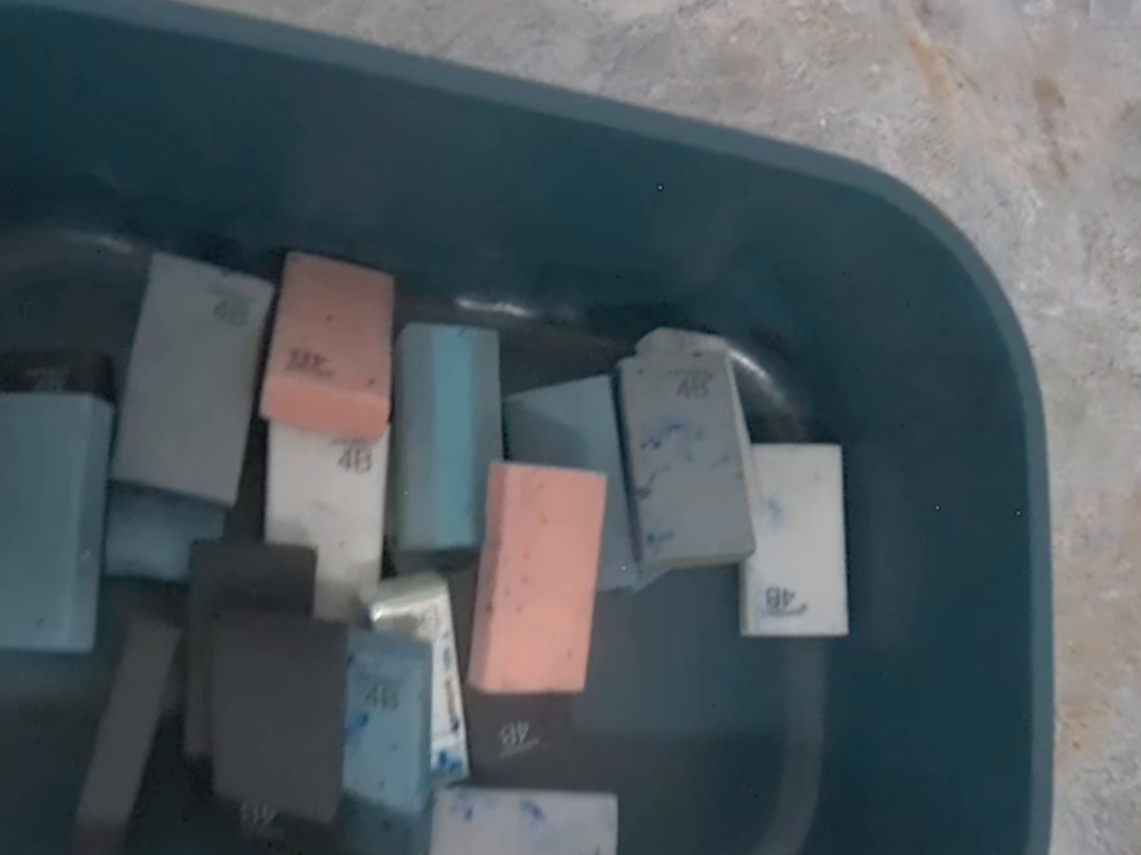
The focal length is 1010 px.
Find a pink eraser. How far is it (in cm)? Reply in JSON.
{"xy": [325, 387], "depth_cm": 19.8}
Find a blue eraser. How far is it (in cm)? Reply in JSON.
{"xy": [446, 375], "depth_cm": 21.3}
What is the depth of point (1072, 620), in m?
0.288
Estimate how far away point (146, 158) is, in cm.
19.8
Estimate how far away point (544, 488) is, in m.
0.205
